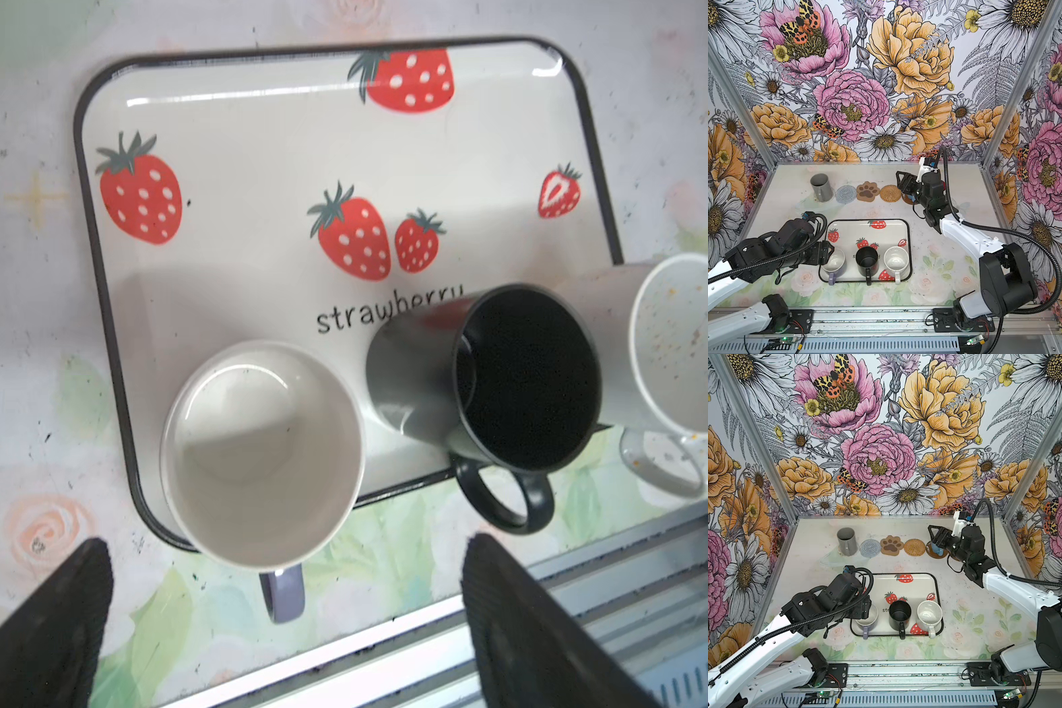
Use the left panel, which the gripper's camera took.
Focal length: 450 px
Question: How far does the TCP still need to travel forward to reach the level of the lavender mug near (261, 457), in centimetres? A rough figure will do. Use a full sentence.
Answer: Ignoring sideways offset, the lavender mug near (261, 457) is ahead of the fingertips along the gripper's pointing direction by 14 cm.

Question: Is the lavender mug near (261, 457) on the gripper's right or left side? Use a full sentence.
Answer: Relative to the end effector, the lavender mug near (261, 457) falls on the left.

